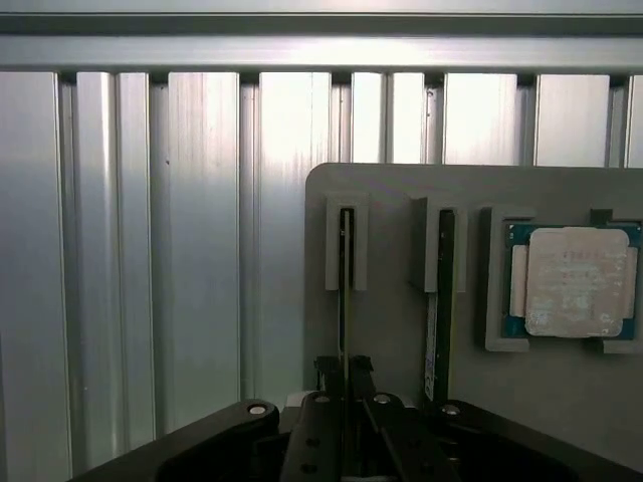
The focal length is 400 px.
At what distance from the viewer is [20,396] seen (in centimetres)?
17.2

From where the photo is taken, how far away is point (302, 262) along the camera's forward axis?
165 mm

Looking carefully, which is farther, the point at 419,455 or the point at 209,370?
the point at 209,370

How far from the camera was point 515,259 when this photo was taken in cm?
14.7

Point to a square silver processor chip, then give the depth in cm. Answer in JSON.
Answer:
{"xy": [573, 281], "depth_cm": 14.6}

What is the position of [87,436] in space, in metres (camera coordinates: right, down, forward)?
(-0.104, 0.085, 0.174)

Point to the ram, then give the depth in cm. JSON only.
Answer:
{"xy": [346, 281], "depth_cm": 13.7}

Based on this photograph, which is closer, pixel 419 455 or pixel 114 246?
pixel 419 455

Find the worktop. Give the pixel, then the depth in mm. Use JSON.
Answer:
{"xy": [200, 251], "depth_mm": 167}

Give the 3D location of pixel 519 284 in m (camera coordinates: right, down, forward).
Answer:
(0.075, 0.015, 0.147)

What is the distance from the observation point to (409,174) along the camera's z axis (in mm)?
158

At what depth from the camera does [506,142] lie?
163 mm

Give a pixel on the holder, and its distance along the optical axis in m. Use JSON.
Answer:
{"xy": [392, 191], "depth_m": 0.158}

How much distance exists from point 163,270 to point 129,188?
0.124 feet

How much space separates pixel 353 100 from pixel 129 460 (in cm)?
14.4

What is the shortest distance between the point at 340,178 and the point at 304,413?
0.300 ft

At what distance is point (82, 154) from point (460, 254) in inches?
6.19

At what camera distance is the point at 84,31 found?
16.3 cm

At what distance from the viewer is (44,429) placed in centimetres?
17.3

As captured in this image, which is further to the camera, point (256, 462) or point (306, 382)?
point (306, 382)

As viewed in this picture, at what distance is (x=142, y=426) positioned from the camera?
0.173m
